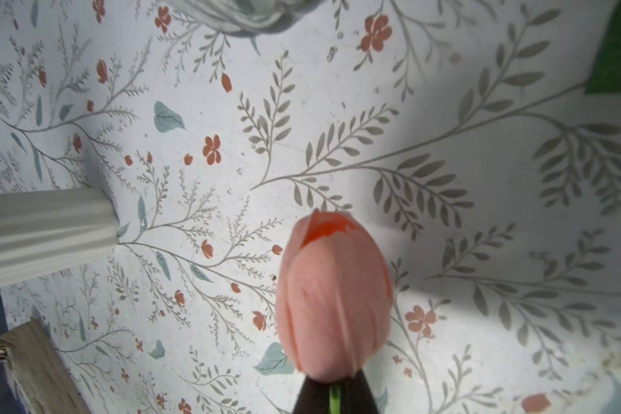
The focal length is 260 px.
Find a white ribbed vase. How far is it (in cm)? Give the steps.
Position in the image: (44, 232)
Opposite edges: (44, 191), (49, 272)
Apparent span = √((49 − 44)² + (272 − 191)²) = 81 px
Real span ≈ 5.6 cm
Depth = focal length × real span / apparent span = 260 × 5.6 / 81 = 18.0 cm
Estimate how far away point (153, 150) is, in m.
0.179
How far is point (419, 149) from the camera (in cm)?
10.2
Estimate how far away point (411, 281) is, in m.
0.112
